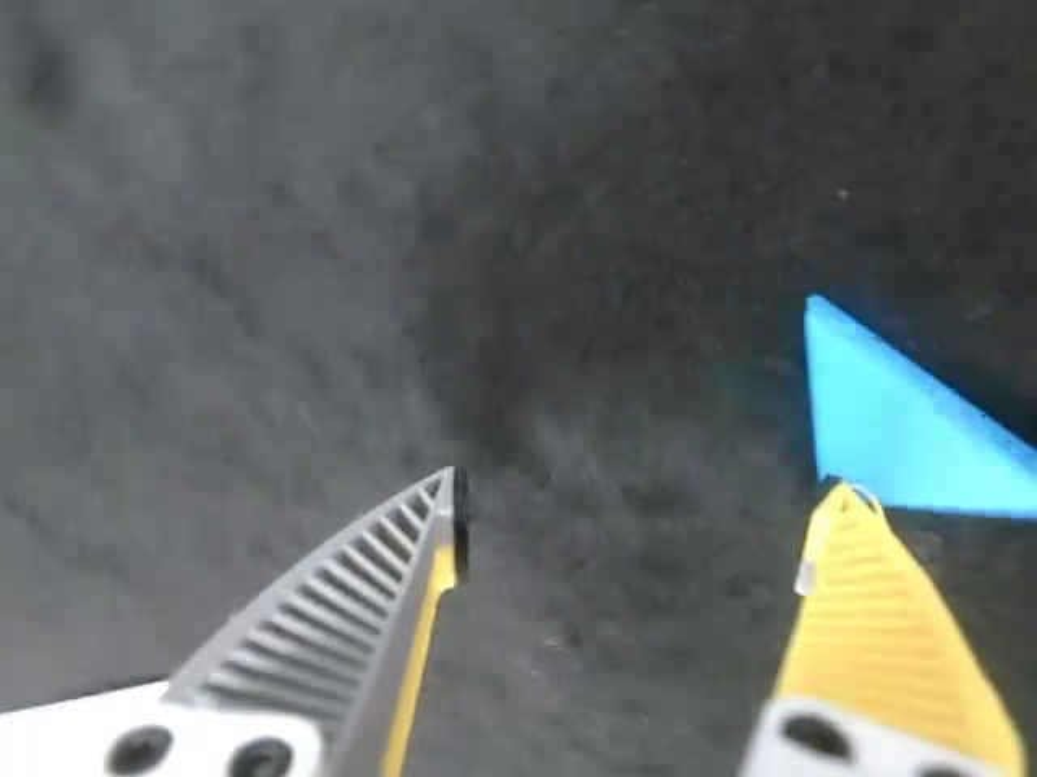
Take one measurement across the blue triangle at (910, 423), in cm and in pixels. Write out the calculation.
Real size: about 1.9 cm
Endpoints: (863, 489), (940, 382)
Size in pixels = sqrt((940 - 863)^2 + (489 - 382)^2) = 132 px
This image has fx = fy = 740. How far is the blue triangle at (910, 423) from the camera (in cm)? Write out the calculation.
Depth = focal length * real size / size in pixels = 740 * 1.9 / 132 = 10.7 cm
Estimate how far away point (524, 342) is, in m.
0.116
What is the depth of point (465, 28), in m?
0.102
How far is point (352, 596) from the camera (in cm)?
9.5
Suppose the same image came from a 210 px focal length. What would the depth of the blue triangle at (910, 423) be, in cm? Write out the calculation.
Depth = focal length * real size / size in pixels = 210 * 1.9 / 132 = 3.0 cm
